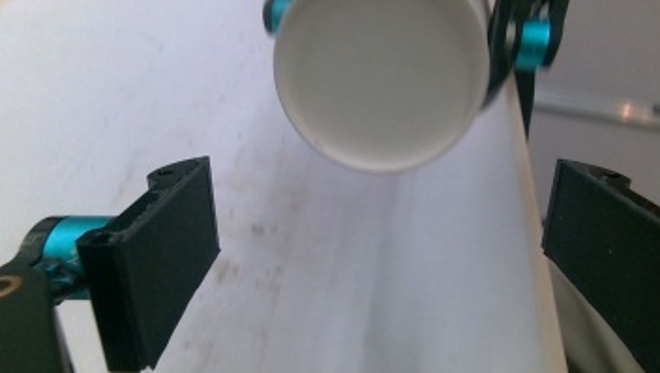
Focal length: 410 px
- true distance the surface at (60,223) to the surface at (439,332): 182 mm
- the surface at (60,223) distance to camera: 79 mm
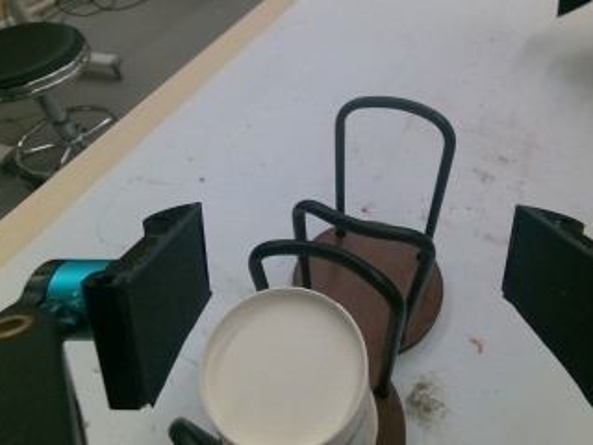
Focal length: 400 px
- true distance the surface at (358,177) to the surface at (219,351): 259 mm
- the surface at (219,351) distance to camera: 135 mm
